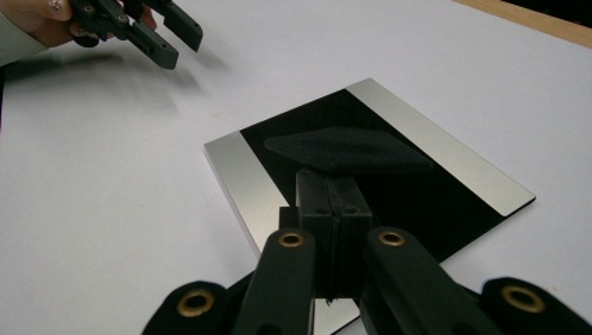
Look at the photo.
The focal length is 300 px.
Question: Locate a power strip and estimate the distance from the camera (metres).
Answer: The camera can't see the power strip from here.

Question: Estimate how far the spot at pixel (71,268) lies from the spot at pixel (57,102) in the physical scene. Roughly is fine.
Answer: About 0.18m.

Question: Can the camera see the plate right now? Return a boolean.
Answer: True

